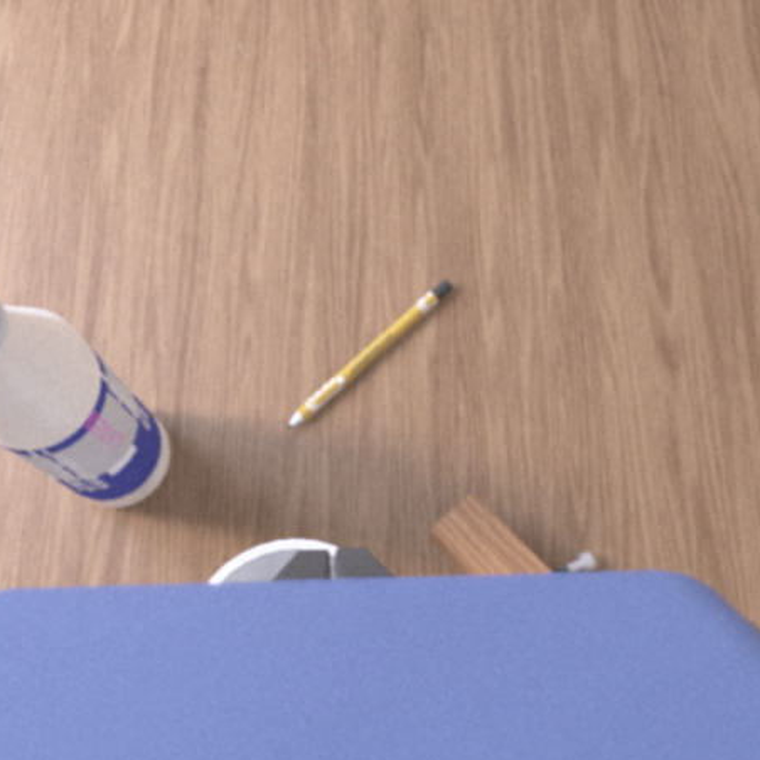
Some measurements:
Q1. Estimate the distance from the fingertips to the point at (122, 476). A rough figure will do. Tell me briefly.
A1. 296 millimetres from the fingertips.

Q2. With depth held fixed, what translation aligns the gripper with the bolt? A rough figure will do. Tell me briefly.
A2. Shift 120 millimetres to the right and 103 millimetres down.

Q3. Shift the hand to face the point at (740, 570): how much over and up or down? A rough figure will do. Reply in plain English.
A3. Needs 197 millimetres to the right and 105 millimetres down to point at the point at (740, 570).

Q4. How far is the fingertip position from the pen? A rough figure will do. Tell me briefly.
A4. 328 millimetres away.

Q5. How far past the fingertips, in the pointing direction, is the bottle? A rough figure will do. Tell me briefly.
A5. Estimated 194 millimetres.

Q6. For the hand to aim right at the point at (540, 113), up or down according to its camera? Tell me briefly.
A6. Shift up.

